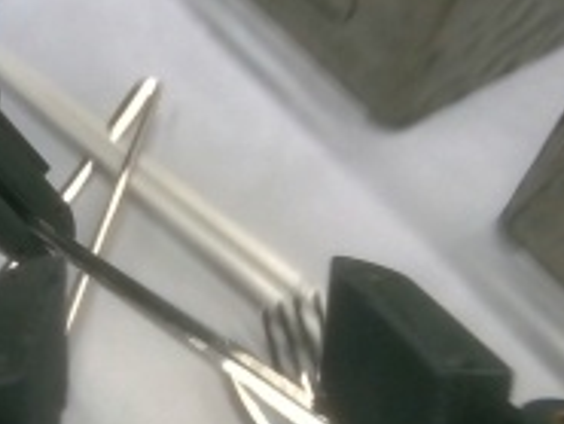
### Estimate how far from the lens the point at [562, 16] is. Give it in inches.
11.6

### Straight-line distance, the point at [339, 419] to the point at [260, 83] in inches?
8.4

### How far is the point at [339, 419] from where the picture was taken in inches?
3.8

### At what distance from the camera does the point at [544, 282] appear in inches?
9.7

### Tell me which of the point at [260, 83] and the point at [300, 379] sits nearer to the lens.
point at [300, 379]

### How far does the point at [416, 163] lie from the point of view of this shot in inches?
10.8

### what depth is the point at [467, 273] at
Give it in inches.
9.7

